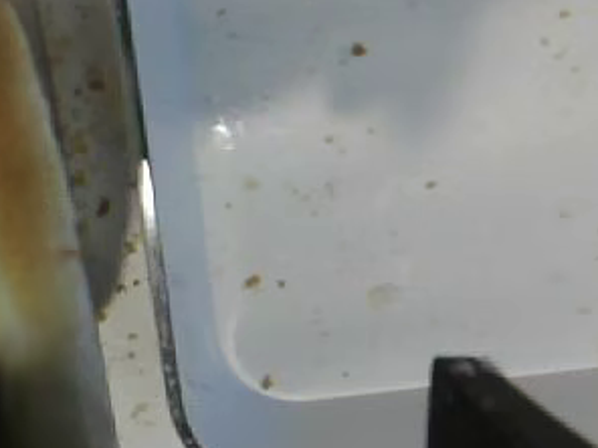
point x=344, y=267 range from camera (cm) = 21.4
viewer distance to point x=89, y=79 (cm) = 19.5
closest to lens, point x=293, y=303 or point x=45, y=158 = point x=45, y=158
